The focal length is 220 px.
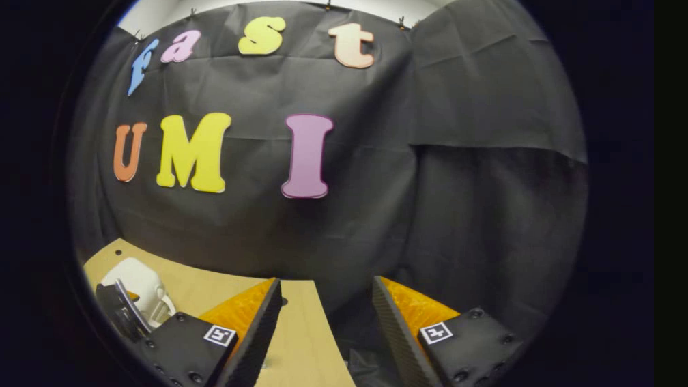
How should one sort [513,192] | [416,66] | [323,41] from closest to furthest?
[513,192], [323,41], [416,66]

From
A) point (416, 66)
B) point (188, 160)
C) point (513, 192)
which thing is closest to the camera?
point (513, 192)

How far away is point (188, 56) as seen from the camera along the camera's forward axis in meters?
0.54

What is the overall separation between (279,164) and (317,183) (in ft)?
0.47

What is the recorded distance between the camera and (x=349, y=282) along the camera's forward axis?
81.3 centimetres

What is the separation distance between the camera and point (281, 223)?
2.308 feet

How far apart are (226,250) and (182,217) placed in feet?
0.71

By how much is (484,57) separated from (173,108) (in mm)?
1215

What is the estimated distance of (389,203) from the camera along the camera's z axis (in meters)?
0.82

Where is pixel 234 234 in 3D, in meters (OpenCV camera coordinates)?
(-0.379, 0.168, 0.669)

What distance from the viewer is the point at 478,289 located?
0.58m

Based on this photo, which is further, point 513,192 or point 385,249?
point 385,249

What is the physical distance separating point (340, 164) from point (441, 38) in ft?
2.72

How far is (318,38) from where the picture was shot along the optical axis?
2.216 feet

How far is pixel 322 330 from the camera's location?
0.49 metres

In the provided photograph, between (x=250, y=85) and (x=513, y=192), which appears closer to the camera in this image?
(x=513, y=192)

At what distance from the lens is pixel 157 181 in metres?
0.57

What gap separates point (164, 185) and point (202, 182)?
0.18 metres

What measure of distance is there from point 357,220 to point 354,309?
0.49m

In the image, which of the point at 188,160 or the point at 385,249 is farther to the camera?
the point at 385,249

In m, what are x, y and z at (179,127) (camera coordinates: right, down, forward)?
(-0.604, -0.270, 0.580)

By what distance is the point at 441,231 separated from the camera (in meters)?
0.76

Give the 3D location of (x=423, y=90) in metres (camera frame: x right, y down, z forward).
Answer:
(0.352, -0.494, 0.778)
